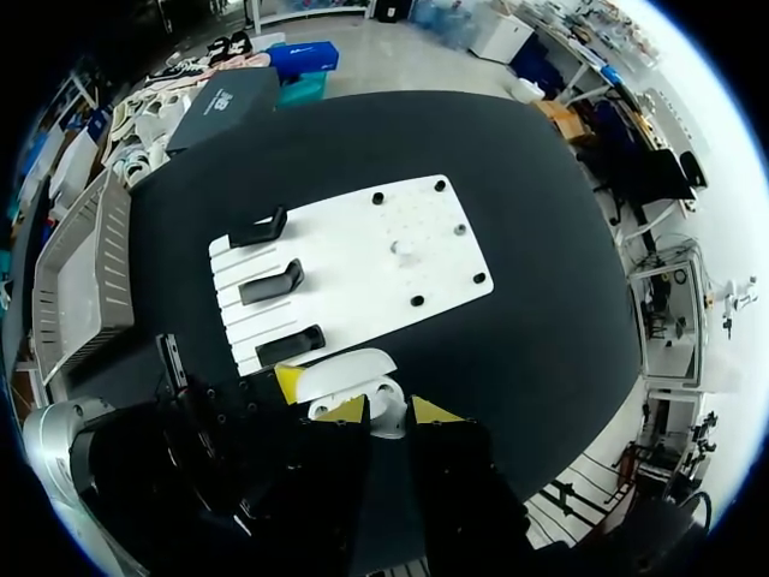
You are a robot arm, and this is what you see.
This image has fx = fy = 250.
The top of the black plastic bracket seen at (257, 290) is 0.05 metres above the work surface.
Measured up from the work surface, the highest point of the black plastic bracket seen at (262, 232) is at 0.04 metres.
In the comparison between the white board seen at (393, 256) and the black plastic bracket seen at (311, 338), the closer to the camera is the black plastic bracket.
